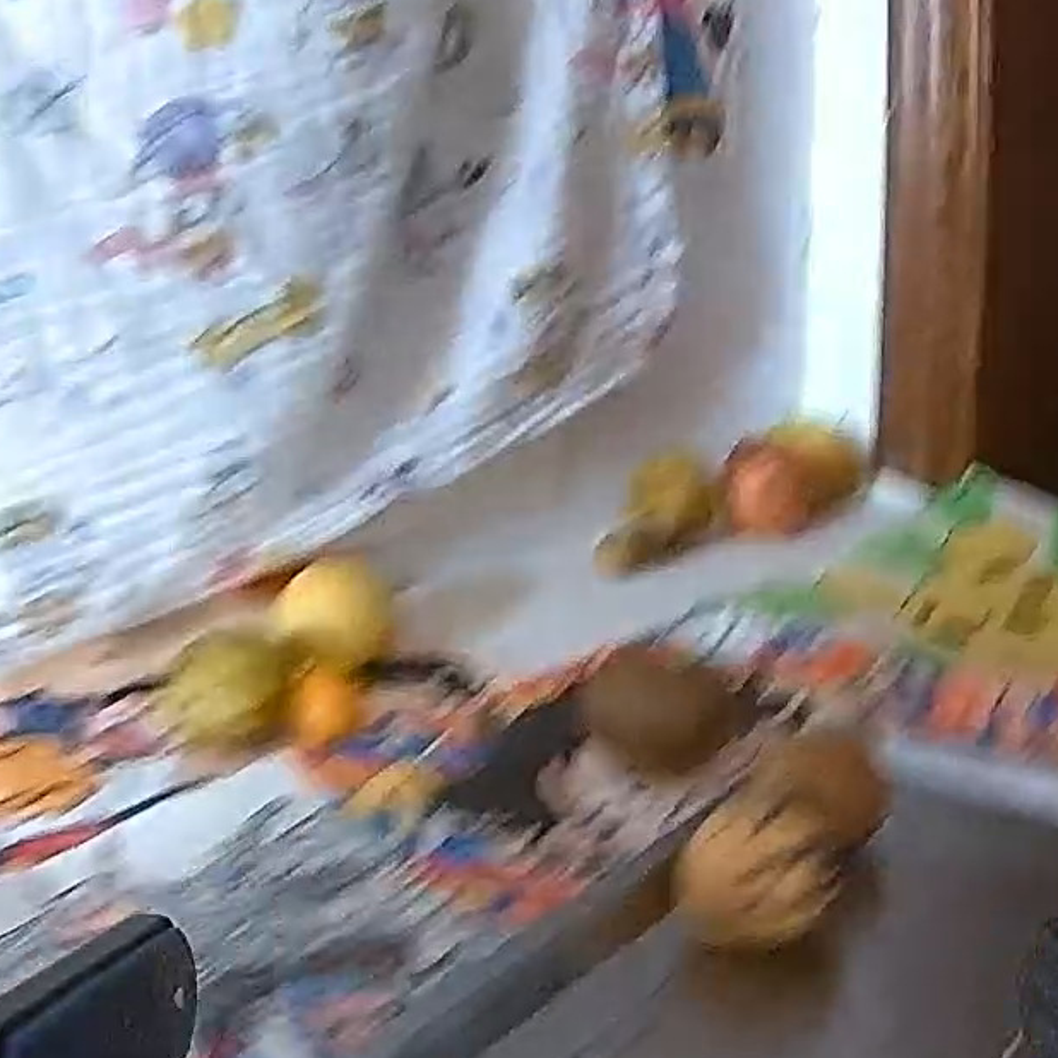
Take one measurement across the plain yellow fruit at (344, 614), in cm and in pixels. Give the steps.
True span ≈ 5.7 cm
Edges: (292, 578), (389, 646)
Span in the image = √((389 - 292)² + (646 - 578)²) = 118 px
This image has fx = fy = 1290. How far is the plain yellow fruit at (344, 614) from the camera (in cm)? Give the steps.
Depth = focal length × true span / span in the image = 1290 × 5.7 / 118 = 62.3 cm
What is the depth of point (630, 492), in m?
0.78
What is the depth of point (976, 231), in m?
0.77
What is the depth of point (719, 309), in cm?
82.5
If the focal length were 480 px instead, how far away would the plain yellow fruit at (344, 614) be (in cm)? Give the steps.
Depth = focal length × true span / span in the image = 480 × 5.7 / 118 = 23.2 cm
